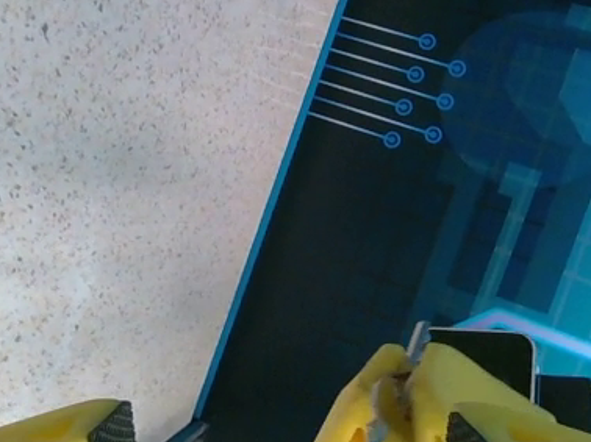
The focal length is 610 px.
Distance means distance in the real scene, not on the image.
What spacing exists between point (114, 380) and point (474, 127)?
442 mm

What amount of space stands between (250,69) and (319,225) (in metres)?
0.266

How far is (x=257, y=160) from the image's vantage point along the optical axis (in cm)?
53.7

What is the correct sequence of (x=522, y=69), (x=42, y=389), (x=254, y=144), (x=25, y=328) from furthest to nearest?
1. (x=522, y=69)
2. (x=254, y=144)
3. (x=42, y=389)
4. (x=25, y=328)

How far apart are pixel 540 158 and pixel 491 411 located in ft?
1.957

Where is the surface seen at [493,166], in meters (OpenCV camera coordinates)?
(0.206, -0.057, 0.640)

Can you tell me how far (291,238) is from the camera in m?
0.682

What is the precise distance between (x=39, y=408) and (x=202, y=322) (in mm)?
232

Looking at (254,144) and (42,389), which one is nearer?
(42,389)

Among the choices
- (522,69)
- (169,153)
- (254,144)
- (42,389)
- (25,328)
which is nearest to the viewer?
(25,328)

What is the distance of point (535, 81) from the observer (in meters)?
0.633

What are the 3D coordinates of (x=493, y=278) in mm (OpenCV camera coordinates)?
(204, 60, 636)

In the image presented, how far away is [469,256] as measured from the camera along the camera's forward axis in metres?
0.642

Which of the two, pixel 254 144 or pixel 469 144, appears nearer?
pixel 254 144

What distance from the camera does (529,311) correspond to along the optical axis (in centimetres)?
62.7

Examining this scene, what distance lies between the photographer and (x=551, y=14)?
0.631 meters

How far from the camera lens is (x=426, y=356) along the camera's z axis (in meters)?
0.120

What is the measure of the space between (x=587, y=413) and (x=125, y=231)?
0.816ft

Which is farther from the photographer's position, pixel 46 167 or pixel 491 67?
pixel 491 67

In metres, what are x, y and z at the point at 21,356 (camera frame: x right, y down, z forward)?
(-0.132, 0.065, 0.289)

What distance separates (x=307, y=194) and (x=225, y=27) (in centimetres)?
31.8

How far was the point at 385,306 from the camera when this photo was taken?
2.162ft

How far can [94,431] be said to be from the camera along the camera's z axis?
0.077 m
